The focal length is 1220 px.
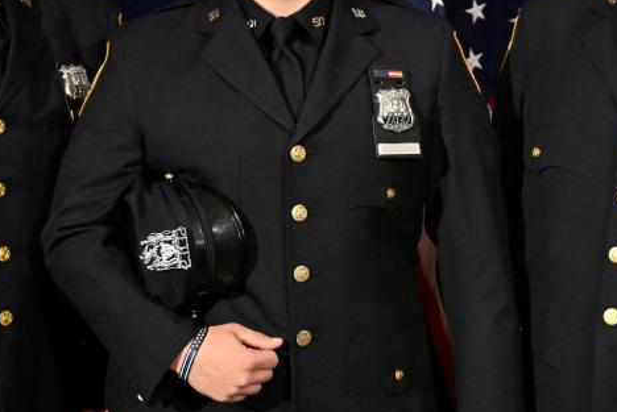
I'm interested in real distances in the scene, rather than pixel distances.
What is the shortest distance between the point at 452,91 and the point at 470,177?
158 millimetres

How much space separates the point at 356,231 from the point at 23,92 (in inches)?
28.6

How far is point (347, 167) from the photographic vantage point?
6.90ft

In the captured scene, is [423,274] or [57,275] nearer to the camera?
[57,275]

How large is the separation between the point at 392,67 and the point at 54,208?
646 millimetres

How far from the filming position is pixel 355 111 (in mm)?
2120

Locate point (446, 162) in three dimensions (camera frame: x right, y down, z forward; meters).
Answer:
(0.25, -0.08, 2.19)

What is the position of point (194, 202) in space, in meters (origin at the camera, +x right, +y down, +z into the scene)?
(-0.19, -0.01, 2.03)

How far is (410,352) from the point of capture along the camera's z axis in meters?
2.16

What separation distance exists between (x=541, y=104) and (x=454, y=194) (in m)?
0.32

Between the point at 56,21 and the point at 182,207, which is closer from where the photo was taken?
the point at 182,207

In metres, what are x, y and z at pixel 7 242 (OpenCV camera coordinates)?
(-0.57, 0.07, 2.32)

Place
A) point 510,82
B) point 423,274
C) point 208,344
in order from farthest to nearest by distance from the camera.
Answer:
point 423,274 > point 510,82 > point 208,344

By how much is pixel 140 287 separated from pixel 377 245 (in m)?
0.42

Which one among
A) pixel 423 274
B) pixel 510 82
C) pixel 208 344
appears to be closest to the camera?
pixel 208 344

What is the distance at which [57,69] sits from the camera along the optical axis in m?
2.43

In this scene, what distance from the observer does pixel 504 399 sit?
6.84 ft

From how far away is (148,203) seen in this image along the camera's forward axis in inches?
80.3

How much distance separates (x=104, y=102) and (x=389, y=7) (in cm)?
55

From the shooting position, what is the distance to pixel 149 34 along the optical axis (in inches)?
87.1

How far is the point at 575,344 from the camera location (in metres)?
2.25

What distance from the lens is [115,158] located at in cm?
212

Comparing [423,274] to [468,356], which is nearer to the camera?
[468,356]
